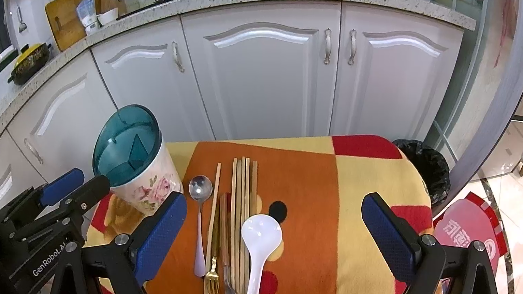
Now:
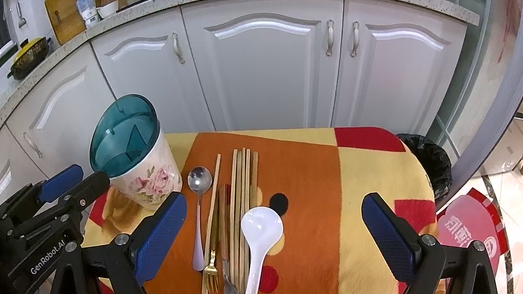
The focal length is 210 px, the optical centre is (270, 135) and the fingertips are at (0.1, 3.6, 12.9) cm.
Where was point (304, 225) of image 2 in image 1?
[302, 232]
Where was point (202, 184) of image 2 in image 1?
[203, 192]
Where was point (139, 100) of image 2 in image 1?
[140, 111]
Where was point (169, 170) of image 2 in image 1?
[170, 178]
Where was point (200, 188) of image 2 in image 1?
[201, 196]
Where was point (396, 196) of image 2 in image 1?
[393, 202]
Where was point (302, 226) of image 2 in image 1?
[301, 232]
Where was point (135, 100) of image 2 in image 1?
[137, 110]
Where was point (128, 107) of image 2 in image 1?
[130, 117]
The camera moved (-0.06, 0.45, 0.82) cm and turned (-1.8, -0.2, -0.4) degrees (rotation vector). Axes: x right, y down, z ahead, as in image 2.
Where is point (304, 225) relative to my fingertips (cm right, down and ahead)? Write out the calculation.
In image 1: (302, 232)
Lens distortion: small
Without the rotation = (302, 232) rotated by (1.8, 0.2, 0.4) degrees = (302, 224)
Shift in x = 302 - 304 = -2 px, too small to triangulate
Depth ~ 25.7 cm
Right of the camera ~ 4.4 cm
Down from the camera ~ 11.9 cm
Offset = (right, down, depth) - fingertips = (4.4, 11.9, 25.7) - (0.1, 3.6, 12.9) = (4.3, 8.3, 12.8) cm
Between the fingers? no
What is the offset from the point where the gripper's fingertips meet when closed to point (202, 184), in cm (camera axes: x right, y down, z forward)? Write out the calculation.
In image 1: (203, 192)
Lens distortion: small
Without the rotation = (203, 192) rotated by (1.8, 0.2, 0.4) degrees = (204, 184)
Shift in x = 204 - 202 = 2 px, too small to triangulate
Depth ~ 29.7 cm
Right of the camera ~ -10.2 cm
Down from the camera ~ 7.3 cm
Offset = (right, down, depth) - fingertips = (-10.2, 7.3, 29.7) - (0.1, 3.6, 12.9) = (-10.3, 3.7, 16.8) cm
Between the fingers? no
